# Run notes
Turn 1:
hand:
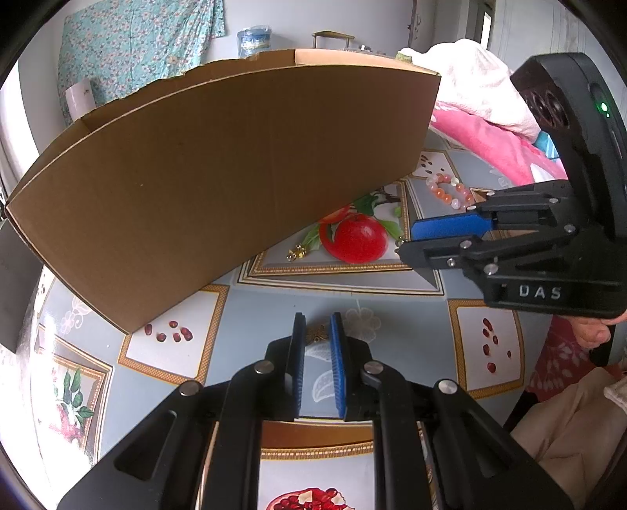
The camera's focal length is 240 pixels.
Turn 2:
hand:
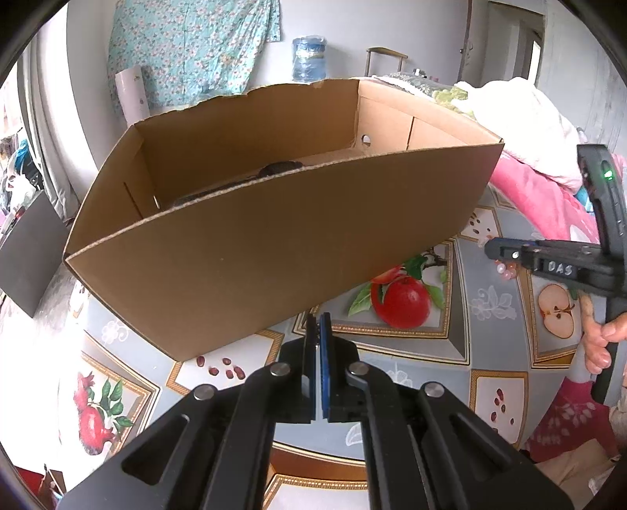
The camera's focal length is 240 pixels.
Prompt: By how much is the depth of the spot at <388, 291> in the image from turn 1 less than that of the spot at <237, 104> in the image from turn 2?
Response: 7.2 centimetres

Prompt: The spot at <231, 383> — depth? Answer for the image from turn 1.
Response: 6.8 centimetres

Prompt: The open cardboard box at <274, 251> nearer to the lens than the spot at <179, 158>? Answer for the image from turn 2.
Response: yep

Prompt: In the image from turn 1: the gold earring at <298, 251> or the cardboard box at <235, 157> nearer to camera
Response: the cardboard box

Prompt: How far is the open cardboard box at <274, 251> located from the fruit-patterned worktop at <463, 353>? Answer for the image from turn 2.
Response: 14.8 centimetres

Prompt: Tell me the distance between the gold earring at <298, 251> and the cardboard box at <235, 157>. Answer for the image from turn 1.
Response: 7.7 centimetres

